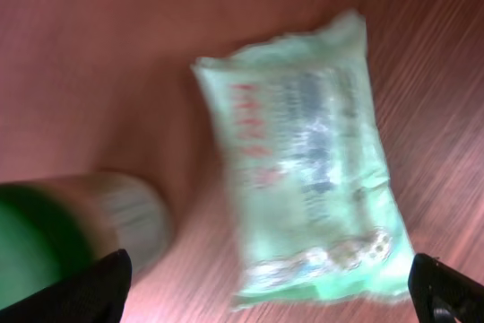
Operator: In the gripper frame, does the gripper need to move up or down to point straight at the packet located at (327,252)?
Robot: down
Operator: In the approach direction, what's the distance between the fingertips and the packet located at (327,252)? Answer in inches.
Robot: 1.8
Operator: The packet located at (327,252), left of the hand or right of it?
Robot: right
